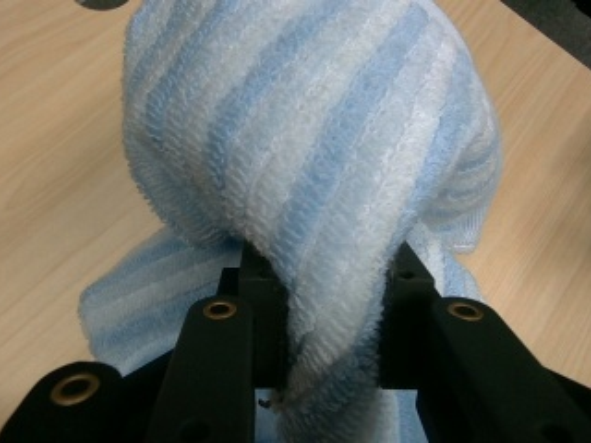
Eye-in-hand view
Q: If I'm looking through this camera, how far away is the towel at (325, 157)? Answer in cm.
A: 8.0
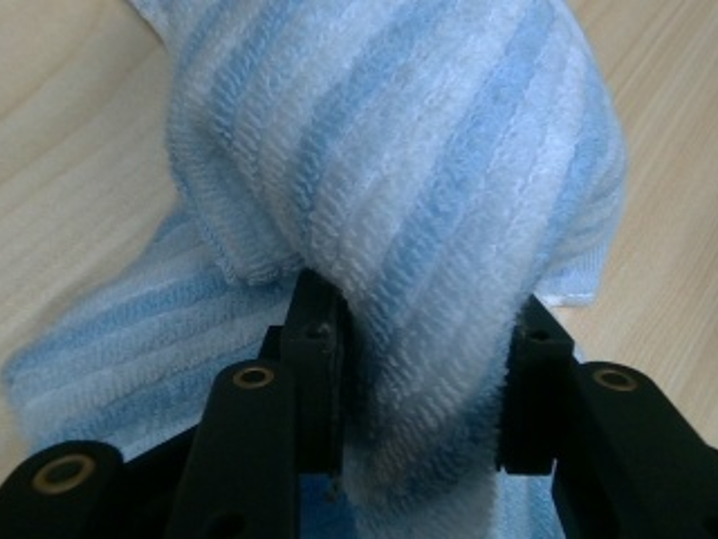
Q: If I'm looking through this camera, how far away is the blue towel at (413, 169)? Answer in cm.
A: 8.1
